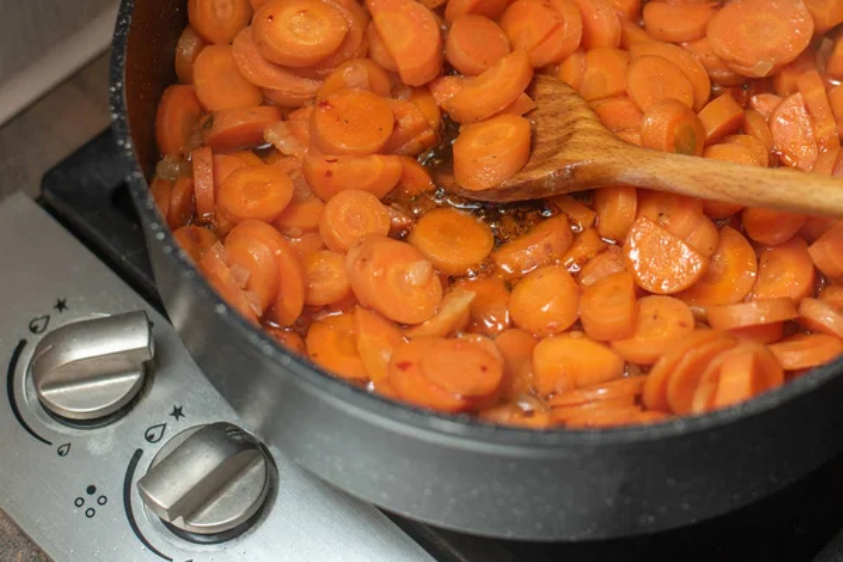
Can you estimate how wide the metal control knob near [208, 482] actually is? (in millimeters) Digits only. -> 40
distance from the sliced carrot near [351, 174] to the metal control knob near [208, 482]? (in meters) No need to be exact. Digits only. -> 0.12
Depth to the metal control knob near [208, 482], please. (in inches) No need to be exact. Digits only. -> 18
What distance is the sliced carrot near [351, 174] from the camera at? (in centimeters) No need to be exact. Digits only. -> 50
